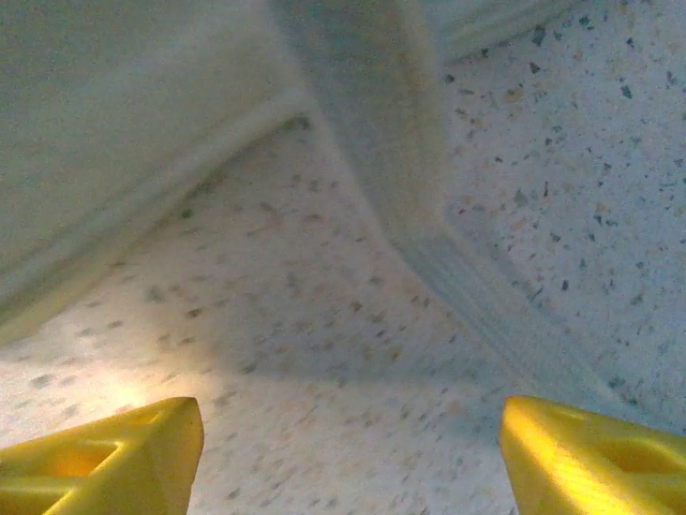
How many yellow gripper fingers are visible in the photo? There are two yellow gripper fingers visible.
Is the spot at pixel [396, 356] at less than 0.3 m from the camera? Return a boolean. true
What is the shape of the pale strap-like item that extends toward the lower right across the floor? It is a long, narrow, flat band with a bend in it.
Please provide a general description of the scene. The photo shows a pale speckled floor, with a whitish, fabric-like item at the upper left and a strap-like piece extending across the floor. Yellow gripper parts are visible at the lower corners, and a bright patch of light falls on the floor at the lower left.
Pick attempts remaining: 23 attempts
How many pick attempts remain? 23 attempts
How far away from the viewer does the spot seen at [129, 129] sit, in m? 0.094
